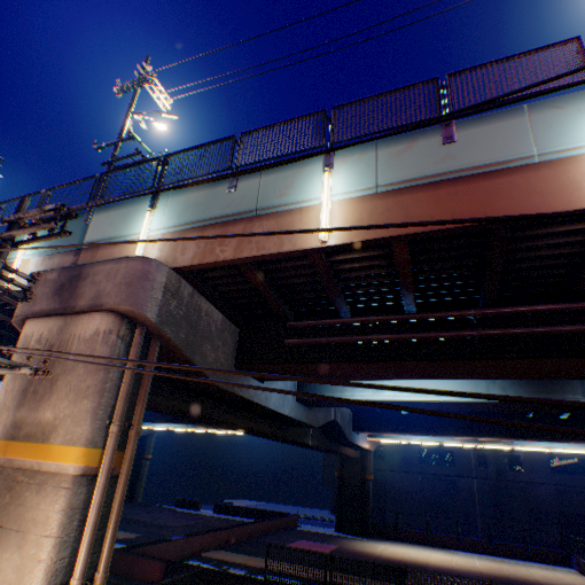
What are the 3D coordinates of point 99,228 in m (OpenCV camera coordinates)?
(-5.66, -1.84, 10.80)

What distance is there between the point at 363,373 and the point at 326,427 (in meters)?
13.1

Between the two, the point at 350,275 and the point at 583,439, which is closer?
the point at 350,275

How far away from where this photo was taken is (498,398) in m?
2.21

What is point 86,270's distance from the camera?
8846 mm

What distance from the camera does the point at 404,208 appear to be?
737cm

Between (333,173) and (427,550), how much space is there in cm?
3012

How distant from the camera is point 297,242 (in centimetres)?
795

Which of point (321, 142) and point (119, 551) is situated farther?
point (119, 551)

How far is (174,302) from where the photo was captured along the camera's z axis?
29.1 ft

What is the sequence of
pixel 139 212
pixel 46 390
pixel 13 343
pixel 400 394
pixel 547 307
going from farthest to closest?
pixel 13 343 > pixel 400 394 > pixel 139 212 > pixel 547 307 > pixel 46 390

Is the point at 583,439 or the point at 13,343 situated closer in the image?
the point at 13,343

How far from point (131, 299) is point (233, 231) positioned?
279 centimetres

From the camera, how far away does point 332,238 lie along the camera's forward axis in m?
7.68

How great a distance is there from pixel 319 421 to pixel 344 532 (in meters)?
19.0

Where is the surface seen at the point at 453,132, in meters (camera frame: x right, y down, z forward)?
(3.24, -3.20, 7.66)

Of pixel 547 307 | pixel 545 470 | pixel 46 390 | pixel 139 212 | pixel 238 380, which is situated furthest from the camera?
pixel 545 470

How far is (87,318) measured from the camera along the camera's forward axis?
820cm

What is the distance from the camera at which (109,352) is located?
767 centimetres

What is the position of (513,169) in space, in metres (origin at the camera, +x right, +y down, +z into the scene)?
(4.01, -2.22, 6.89)

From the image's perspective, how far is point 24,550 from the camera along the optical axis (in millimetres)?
6227

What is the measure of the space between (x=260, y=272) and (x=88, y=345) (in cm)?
424

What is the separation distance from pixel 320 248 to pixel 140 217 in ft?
18.3
